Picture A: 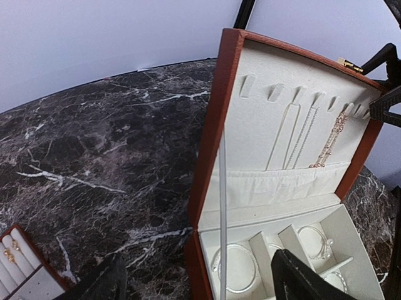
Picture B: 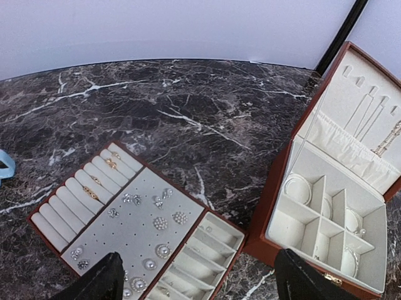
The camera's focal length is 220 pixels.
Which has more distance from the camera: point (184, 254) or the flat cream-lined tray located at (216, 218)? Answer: the flat cream-lined tray located at (216, 218)
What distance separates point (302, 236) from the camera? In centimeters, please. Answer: approx. 26.6 cm
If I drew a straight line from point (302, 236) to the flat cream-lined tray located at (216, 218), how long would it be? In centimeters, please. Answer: approx. 13.9 cm
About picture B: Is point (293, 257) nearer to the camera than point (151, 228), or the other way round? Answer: point (293, 257)
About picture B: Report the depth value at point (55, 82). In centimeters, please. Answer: approx. 34.5 cm
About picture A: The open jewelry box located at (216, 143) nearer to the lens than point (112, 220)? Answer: yes
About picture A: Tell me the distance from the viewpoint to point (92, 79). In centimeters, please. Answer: approx. 44.3 cm
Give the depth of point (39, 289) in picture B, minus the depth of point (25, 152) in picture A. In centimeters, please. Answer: -10.4 cm
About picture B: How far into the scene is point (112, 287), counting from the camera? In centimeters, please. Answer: approx. 7.8 cm
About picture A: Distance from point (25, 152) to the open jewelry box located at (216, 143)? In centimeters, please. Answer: approx. 30.0 cm
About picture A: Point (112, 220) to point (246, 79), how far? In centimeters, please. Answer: approx. 21.2 cm
